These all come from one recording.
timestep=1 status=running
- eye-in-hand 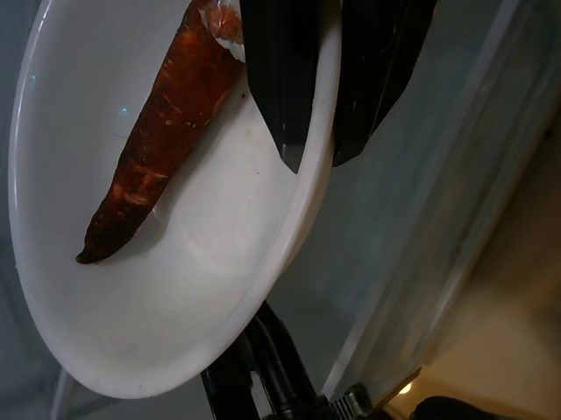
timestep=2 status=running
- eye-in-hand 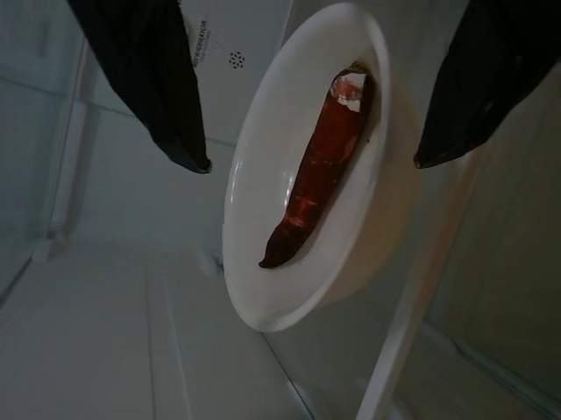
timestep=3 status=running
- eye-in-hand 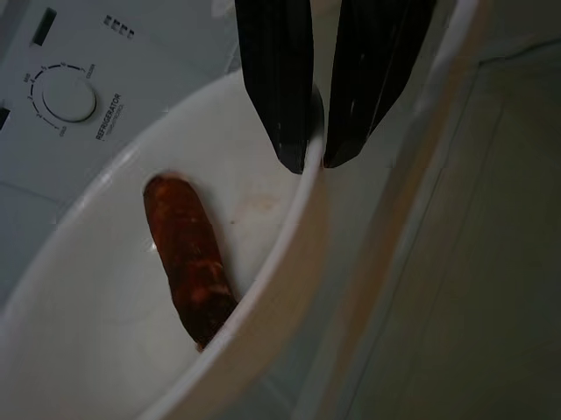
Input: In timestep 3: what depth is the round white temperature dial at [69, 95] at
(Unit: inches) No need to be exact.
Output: 11in.
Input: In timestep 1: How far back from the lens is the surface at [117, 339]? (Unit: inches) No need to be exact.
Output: 5in.
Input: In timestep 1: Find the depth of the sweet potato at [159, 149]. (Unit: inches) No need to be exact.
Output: 5in.
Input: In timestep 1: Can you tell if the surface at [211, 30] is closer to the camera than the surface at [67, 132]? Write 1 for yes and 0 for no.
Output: 1
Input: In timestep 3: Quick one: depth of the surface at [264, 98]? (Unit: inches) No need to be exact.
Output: 3in.
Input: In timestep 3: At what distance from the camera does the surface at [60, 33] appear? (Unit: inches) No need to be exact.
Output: 11in.
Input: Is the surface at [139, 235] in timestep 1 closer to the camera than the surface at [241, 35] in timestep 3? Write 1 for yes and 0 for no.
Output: 0
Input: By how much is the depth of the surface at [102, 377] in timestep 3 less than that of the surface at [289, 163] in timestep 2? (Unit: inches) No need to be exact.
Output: 4in.
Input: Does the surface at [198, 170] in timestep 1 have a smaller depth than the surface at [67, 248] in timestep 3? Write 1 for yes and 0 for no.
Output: 1
